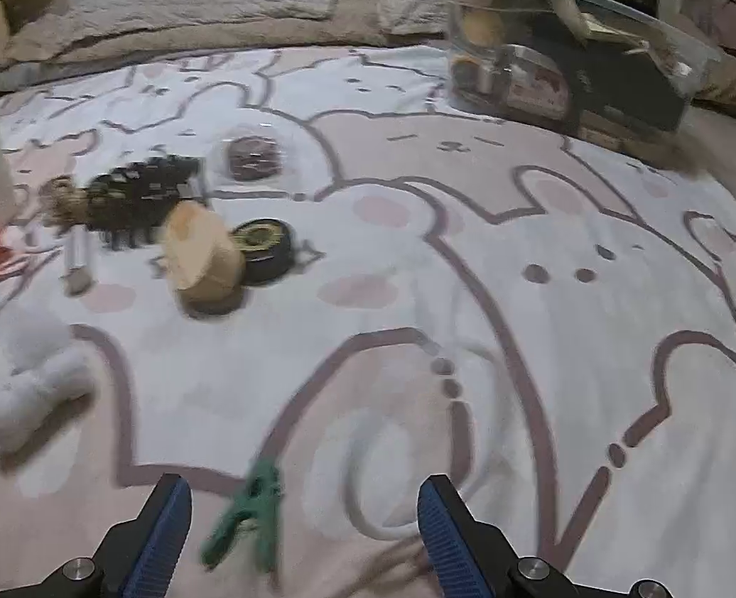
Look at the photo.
> Is it the spot at (441, 199) or the spot at (32, 161) that's closer to the camera?
The spot at (441, 199)
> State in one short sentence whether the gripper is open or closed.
The gripper is open.
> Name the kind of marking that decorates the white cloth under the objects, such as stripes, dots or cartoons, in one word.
Cartoons
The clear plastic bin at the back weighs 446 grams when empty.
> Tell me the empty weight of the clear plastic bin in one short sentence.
The clear plastic bin weighs 446 grams when empty.
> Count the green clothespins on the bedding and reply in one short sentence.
There is one green clothespin.
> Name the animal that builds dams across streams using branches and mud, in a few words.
The beaver
